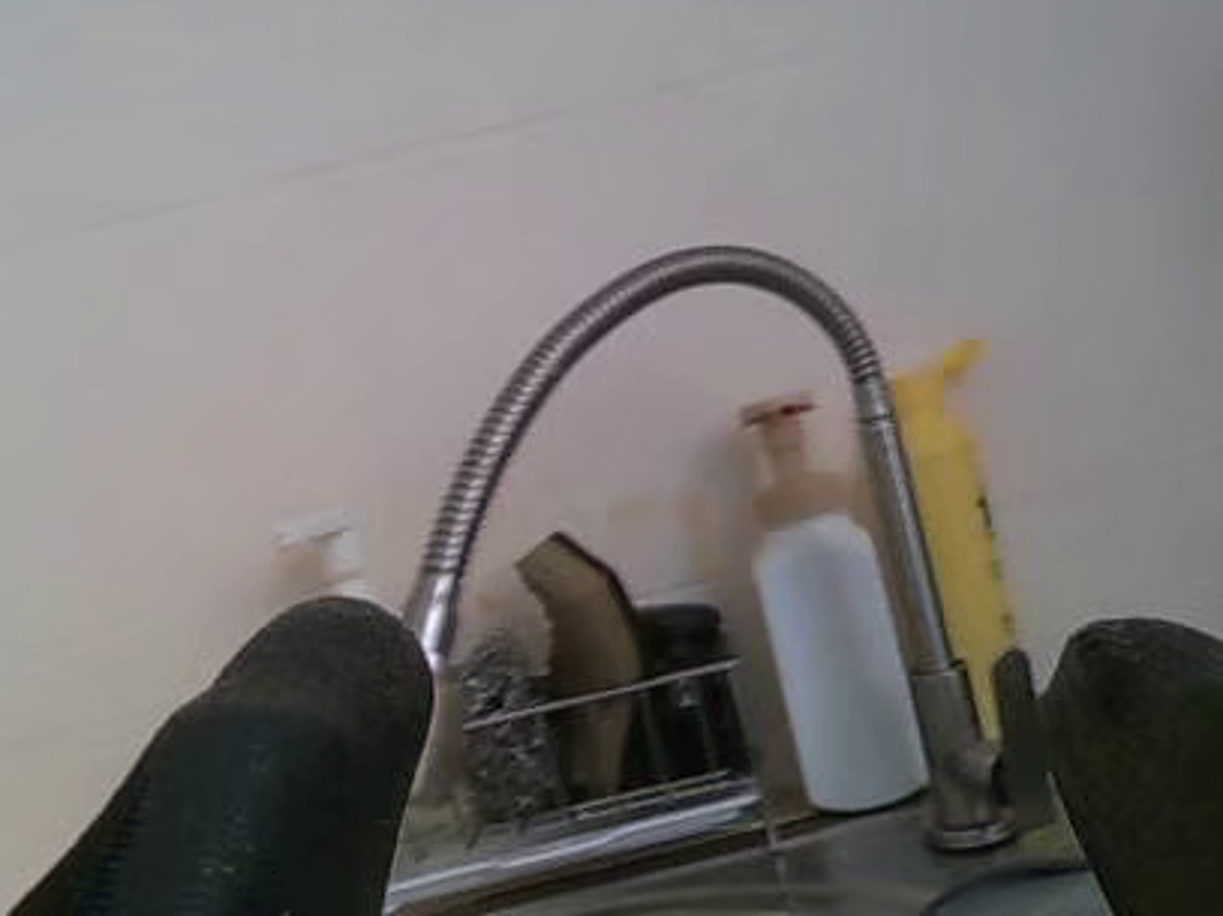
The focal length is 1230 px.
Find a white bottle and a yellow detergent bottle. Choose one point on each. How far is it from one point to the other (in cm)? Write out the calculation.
White bottle: pixel (818, 575), depth ≈ 54.1 cm
Yellow detergent bottle: pixel (945, 458), depth ≈ 56.6 cm
Offset in the image plane ≈ 8.2 cm
Depth offset = 56.6 − 54.1 = 2.5 cm
Straight-line distance = √(offset in the image plane² + depth offset²) = √(8.2² + 2.5²) = 8.6 cm
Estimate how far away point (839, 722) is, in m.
0.54
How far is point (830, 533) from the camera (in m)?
0.54
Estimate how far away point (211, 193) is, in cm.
59.2
